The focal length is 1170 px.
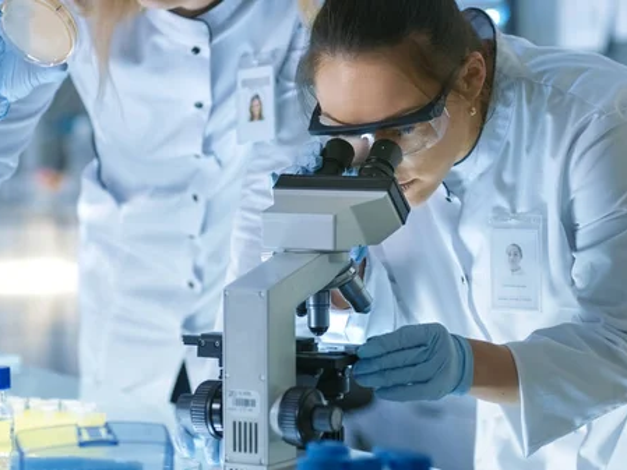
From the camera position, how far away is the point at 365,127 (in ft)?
5.22

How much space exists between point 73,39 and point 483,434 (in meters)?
1.01

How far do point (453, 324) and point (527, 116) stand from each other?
0.40 meters

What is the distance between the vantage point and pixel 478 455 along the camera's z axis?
2.10 metres

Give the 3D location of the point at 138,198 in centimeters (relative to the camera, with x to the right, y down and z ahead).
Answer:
(-40, -8, 272)

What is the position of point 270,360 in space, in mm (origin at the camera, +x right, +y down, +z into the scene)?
(-49, 141, 1314)

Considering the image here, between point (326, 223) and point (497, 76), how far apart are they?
0.62 meters

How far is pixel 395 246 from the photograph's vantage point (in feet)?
6.84

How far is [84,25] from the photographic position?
2.41 meters

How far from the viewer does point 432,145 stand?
1735 mm

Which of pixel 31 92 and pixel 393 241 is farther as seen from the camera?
pixel 31 92

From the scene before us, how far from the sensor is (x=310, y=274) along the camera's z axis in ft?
4.53

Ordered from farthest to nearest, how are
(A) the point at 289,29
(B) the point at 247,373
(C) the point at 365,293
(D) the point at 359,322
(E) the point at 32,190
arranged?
(E) the point at 32,190 > (A) the point at 289,29 > (D) the point at 359,322 > (C) the point at 365,293 > (B) the point at 247,373

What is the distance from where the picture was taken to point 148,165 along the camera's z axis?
8.75ft

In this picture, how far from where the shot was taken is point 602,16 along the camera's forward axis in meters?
6.14

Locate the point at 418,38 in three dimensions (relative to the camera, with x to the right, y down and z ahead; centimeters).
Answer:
(15, -28, 169)

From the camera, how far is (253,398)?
1.32 metres

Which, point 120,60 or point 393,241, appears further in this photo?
point 120,60

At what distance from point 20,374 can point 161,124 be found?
0.63m

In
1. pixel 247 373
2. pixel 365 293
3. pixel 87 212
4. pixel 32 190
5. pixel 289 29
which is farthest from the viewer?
pixel 32 190

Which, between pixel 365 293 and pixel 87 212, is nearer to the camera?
pixel 365 293

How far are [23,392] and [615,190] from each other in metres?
1.25

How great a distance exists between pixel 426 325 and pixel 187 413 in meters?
0.32
